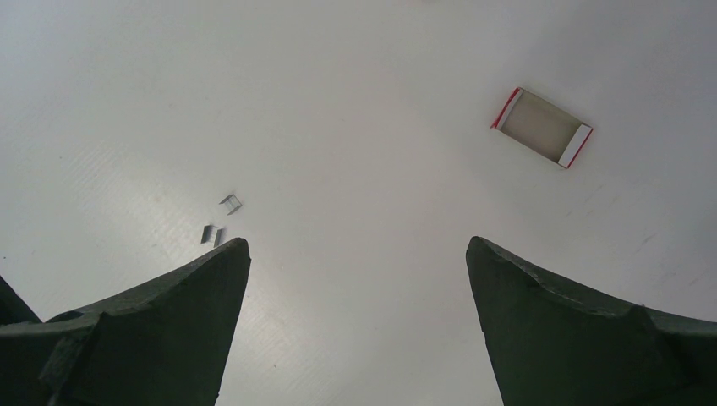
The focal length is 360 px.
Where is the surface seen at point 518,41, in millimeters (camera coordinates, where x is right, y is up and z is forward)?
(127, 131, 292)

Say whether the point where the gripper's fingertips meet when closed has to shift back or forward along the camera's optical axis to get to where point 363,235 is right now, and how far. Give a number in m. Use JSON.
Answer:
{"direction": "forward", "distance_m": 0.158}

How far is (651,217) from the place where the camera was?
28.8 centimetres

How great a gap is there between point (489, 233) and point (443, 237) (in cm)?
3.7

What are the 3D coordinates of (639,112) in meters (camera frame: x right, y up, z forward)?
(0.221, 0.072, 0.286)

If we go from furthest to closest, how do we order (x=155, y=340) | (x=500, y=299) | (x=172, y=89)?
(x=172, y=89), (x=500, y=299), (x=155, y=340)

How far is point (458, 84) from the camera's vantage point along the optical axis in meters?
0.297

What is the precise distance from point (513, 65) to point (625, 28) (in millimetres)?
90

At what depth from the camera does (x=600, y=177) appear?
29.0 centimetres

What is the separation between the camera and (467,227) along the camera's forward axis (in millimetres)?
300

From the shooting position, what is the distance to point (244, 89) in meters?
0.312

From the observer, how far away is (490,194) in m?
0.297

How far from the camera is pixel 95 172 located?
1.071 ft

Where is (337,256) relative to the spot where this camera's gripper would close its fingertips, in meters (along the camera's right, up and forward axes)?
(-0.019, -0.028, 0.160)

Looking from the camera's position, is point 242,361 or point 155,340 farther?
point 242,361

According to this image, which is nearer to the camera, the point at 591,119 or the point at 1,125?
the point at 591,119

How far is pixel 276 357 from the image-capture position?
317 millimetres

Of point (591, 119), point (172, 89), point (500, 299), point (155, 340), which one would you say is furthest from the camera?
point (172, 89)

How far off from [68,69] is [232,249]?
1.067ft

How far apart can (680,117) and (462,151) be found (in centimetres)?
17.0

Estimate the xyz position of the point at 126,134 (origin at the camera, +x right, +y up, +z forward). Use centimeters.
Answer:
(-21.1, 6.1, 32.3)

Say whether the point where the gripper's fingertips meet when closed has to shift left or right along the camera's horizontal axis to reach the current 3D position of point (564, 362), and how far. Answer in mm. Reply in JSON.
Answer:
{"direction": "right", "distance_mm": 47}

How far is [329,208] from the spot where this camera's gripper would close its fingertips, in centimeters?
16.2

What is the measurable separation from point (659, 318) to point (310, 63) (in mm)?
293

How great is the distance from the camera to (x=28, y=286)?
0.335m

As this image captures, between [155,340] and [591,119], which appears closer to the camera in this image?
[155,340]

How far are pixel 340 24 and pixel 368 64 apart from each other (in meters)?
0.041
